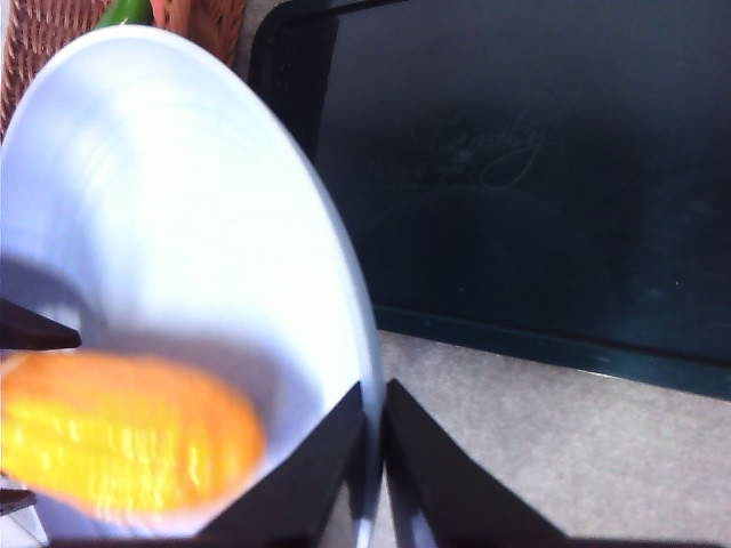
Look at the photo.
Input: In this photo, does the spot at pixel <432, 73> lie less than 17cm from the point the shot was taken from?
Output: Nope.
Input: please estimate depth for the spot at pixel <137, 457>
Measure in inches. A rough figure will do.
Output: 6in.
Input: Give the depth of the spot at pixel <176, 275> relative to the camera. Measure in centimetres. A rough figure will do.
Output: 17cm.
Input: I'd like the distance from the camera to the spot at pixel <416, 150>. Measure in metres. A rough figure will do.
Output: 0.23m.
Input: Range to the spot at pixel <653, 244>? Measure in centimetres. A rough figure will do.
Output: 18cm.
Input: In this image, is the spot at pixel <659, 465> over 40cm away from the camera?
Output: Nope.
